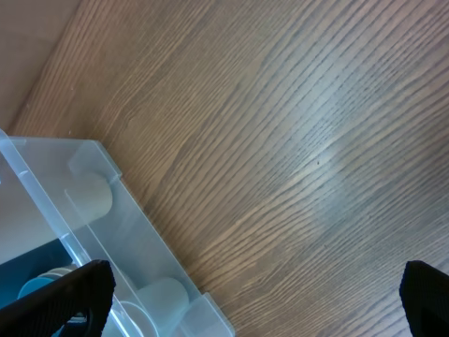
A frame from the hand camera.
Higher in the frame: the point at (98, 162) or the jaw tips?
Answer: The point at (98, 162)
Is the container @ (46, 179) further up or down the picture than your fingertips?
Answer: Up
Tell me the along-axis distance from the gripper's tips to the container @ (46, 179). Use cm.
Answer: Approx. 21.5 cm
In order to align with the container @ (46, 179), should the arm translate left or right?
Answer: Left
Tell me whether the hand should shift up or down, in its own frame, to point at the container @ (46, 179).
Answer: Down
